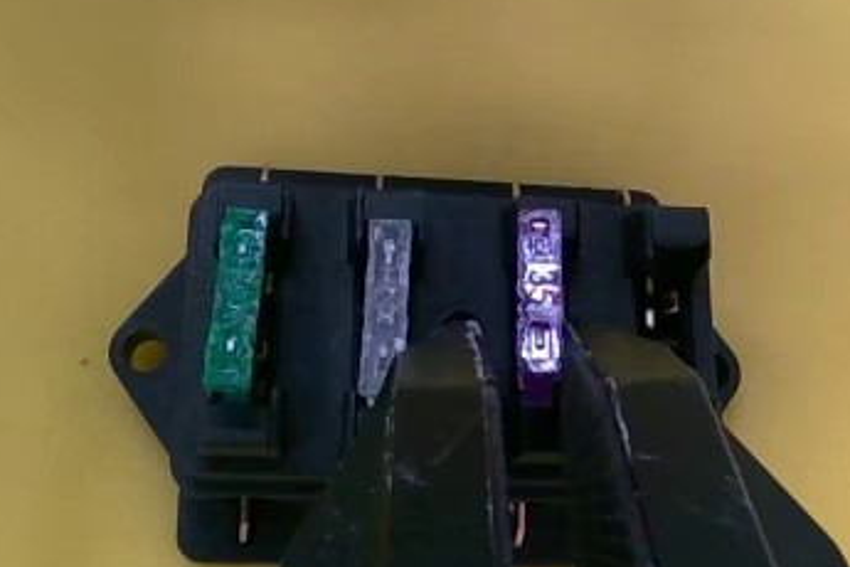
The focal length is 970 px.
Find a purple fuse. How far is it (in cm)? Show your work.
Position in the image: (540, 242)
Edge pixels: (540, 210), (540, 405)
Size in the image = 405 − 210 = 195 px
Actual size ≈ 2.4 cm
Depth = focal length × actual size ÷ size in the image = 970 × 2.4 ÷ 195 = 11.9 cm
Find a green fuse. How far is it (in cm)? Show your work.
Position in the image: (245, 230)
Edge pixels: (226, 396), (247, 210)
Size in the image = √((247 − 226)² + (396 − 210)²) = 187 px
Actual size ≈ 2.2 cm
Depth = focal length × actual size ÷ size in the image = 970 × 2.2 ÷ 187 = 11.4 cm
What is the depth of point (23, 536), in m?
0.111
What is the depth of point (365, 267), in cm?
11.7
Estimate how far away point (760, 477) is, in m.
0.068
